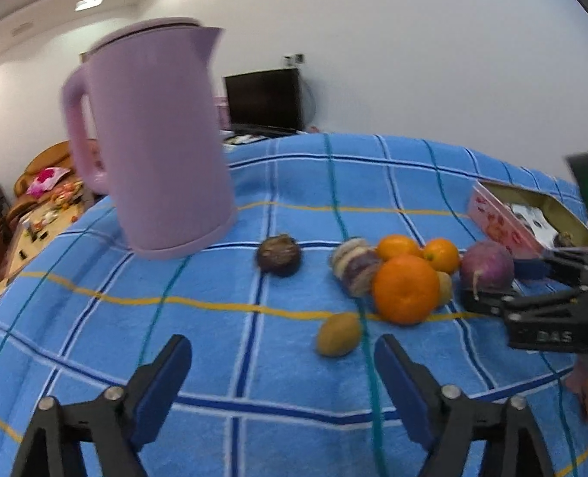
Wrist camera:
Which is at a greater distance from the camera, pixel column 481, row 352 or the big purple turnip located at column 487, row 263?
the big purple turnip located at column 487, row 263
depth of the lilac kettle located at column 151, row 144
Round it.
0.19 m
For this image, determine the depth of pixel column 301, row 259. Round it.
0.23 m
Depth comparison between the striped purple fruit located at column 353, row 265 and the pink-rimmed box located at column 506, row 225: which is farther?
the pink-rimmed box
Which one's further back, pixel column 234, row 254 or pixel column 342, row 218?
pixel column 342, row 218
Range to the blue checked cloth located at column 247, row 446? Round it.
0.10 m
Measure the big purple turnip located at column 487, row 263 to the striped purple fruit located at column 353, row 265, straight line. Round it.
0.11 m
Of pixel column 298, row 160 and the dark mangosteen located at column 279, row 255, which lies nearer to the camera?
the dark mangosteen located at column 279, row 255
